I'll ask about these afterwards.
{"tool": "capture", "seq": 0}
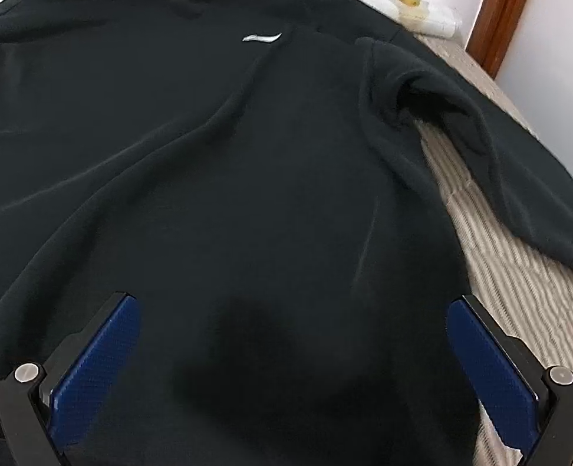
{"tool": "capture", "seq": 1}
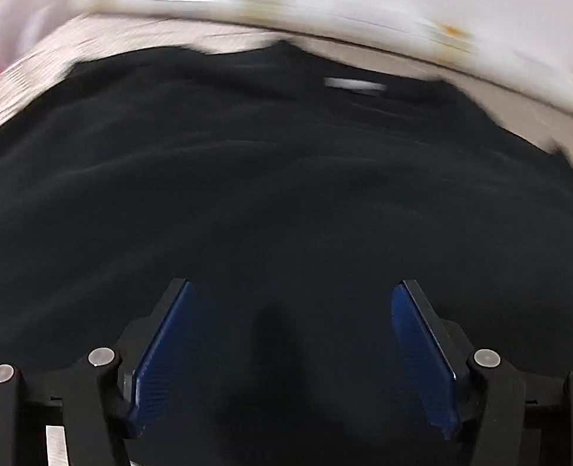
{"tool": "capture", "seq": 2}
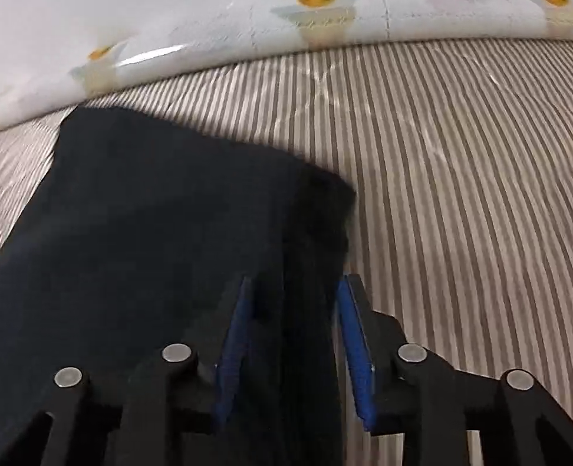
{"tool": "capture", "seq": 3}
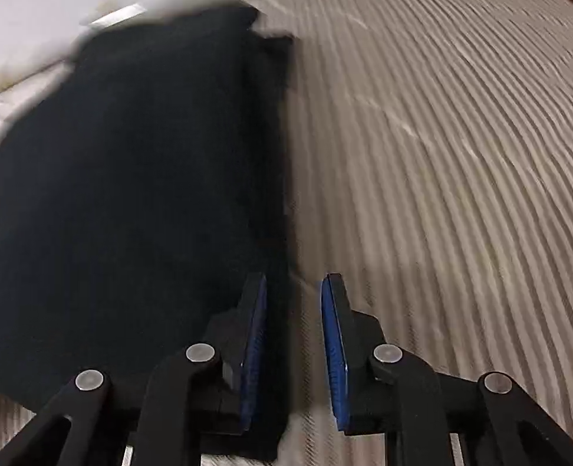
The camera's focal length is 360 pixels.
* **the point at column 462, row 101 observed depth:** 205 mm
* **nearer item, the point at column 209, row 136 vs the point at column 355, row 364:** The point at column 355, row 364
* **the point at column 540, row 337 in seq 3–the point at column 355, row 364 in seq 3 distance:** 100 mm
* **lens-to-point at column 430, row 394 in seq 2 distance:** 68 mm
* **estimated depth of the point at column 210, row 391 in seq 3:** 72 mm
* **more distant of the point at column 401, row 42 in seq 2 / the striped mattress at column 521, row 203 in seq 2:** The point at column 401, row 42 in seq 2
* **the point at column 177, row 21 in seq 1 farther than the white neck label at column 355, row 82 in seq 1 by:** 92 mm
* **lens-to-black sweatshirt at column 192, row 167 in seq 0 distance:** 230 mm
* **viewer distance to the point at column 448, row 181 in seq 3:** 176 mm
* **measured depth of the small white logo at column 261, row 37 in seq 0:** 369 mm
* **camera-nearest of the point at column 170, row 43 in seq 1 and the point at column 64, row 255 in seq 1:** The point at column 64, row 255 in seq 1
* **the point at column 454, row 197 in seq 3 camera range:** 170 mm
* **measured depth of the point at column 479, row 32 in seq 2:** 283 mm
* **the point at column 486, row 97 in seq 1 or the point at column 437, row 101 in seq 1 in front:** The point at column 437, row 101 in seq 1
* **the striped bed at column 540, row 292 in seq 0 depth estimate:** 226 mm
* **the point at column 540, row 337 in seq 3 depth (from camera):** 121 mm
